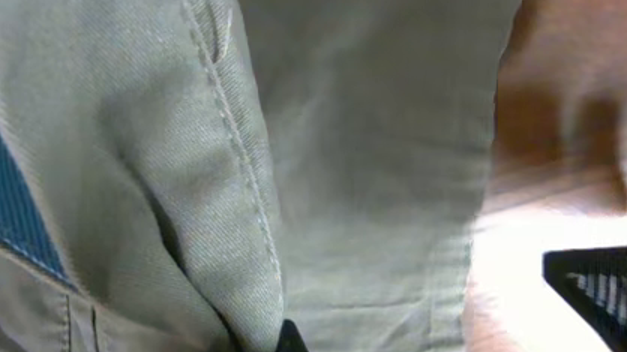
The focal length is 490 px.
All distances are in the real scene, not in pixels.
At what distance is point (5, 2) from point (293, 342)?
0.501ft

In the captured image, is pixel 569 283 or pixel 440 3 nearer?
pixel 569 283

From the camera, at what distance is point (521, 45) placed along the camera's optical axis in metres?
0.27

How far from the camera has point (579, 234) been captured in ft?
0.99

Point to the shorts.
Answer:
(230, 174)

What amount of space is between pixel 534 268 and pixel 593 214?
1.80 inches

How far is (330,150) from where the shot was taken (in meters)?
0.27

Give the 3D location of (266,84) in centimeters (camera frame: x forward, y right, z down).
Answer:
(24.8, -2.5, -4.7)

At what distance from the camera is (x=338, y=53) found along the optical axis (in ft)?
0.84

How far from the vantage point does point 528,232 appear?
0.29m

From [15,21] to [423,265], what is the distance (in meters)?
0.23

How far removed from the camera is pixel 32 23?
15.9cm

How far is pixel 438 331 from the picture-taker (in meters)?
0.29

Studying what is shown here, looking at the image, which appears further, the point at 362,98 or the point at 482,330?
the point at 482,330

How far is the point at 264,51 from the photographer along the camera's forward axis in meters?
0.25

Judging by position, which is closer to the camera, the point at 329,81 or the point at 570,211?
the point at 329,81

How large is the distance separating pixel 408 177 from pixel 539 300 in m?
0.11

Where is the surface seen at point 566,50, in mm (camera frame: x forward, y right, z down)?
(279, 136, -68)
